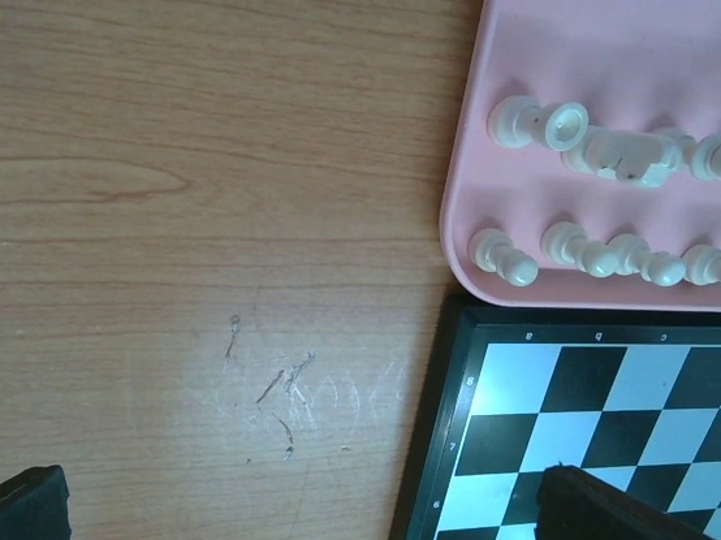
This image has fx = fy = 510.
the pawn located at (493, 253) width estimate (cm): 1.1
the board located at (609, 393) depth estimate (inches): 8.5
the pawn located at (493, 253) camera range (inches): 7.0
